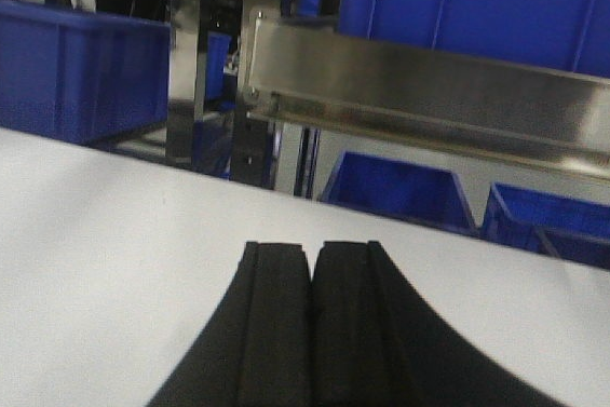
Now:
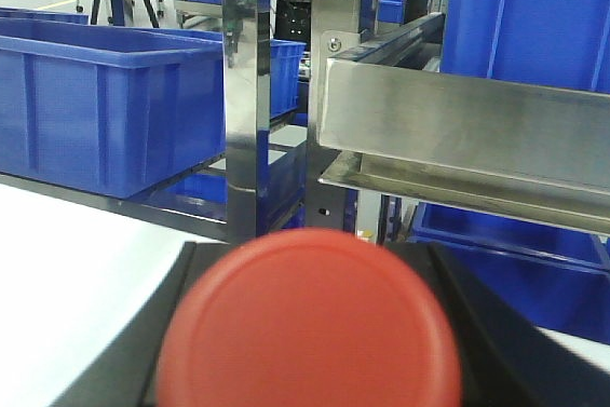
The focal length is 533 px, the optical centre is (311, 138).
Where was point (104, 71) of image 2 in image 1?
[64, 32]
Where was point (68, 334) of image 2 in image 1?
[52, 212]
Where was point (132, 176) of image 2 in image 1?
[83, 124]
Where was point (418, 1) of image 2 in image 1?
[331, 4]
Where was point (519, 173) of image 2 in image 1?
[387, 106]
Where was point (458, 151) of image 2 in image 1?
[347, 91]
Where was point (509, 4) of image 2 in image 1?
out of view
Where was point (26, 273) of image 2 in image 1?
[8, 177]
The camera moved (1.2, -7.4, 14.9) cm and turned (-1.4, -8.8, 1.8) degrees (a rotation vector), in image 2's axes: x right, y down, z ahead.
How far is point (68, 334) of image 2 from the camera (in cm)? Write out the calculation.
Match in image 1: (52, 212)
Lens distortion: small
Corrected for the turn = (52, 212) rotated by (1.4, 8.8, -1.8) degrees = (150, 201)
Disparity in y = 201 - 334 = -133 px
Pixels from centre = 201 - 138 = 63 px
Depth = (focal length · move down - pixels from centre · move ahead) / disparity = (533 · (-7.4) - 63 · 14.9) / (-133) = (-3944.2 - 938.7) / (-133) = -4882.9 / (-133) = 36.7 cm
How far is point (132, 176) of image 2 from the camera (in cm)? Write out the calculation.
Match in image 1: (83, 124)
Lens distortion: small
Corrected for the turn = (83, 124) rotated by (1.4, 8.8, -1.8) degrees = (174, 118)
Disparity in y = 118 - 176 = -58 px
Pixels from centre = 118 - 138 = -20 px
Depth = (focal length · move down - pixels from centre · move ahead) / disparity = (533 · (-7.4) - (-20) · 14.9) / (-58) = (-3944.2 - (-298)) / (-58) = -3646.2 / (-58) = 62.9 cm
